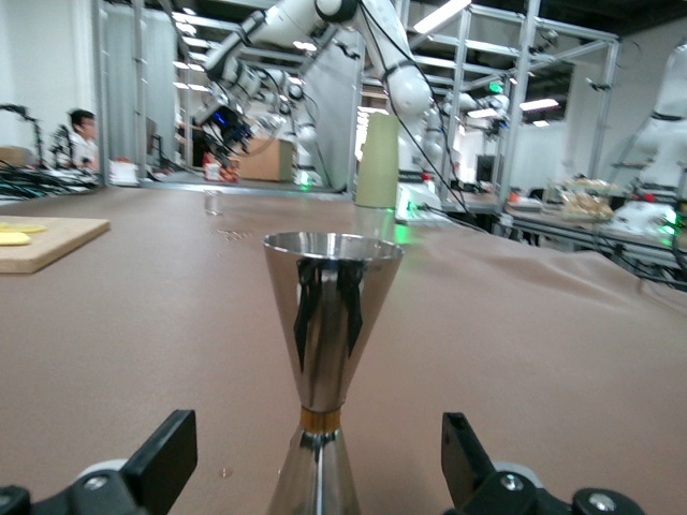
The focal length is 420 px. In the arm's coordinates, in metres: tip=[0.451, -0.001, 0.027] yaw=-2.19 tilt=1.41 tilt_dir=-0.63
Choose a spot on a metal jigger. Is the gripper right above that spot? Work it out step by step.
Metal jigger: pixel (333, 279)
Spot straight below the gripper: (317, 505)
Offset right in the picture ≈ 0.003 m
Offset up in the picture ≈ -0.023 m, ignoring height (the point only appears above the landing spot because of the viewpoint)
Picture right, in the arm's axes = (cos(yaw), sin(yaw)) = (cos(-2.19), sin(-2.19)) = (-0.580, -0.814)
Picture up, in the arm's axes = (-sin(yaw), cos(yaw)) = (0.814, -0.580)
Move = offset right × picture right + offset up × picture up = 0.003 × (-0.580, -0.814) + (-0.023) × (0.814, -0.580) = (-0.020, 0.011) m
New position = tip + move = (0.451, -0.001) + (-0.020, 0.011) = (0.431, 0.010) m
Length of the move = √((-0.020)² + 0.011²) = 0.023 m
Lined up (within 0.02 m)? 0.023 ≥ 0.02, so no
